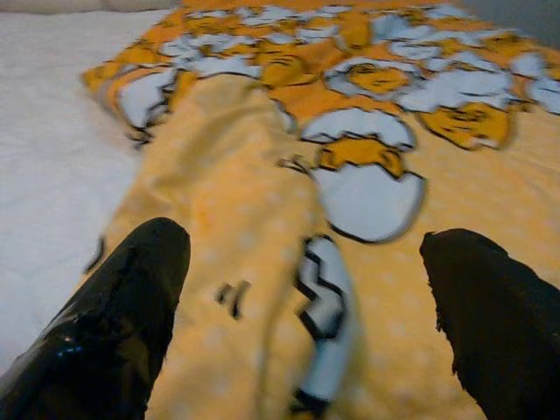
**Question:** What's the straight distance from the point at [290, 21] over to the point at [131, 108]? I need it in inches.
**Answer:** 25.0

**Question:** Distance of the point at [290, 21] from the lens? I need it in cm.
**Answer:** 91.2

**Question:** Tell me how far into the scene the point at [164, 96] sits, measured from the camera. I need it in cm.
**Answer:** 42.5

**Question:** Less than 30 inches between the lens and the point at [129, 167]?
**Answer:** Yes.

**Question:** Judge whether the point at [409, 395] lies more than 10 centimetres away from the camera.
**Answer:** Yes.

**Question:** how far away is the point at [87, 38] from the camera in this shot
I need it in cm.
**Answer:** 87.8

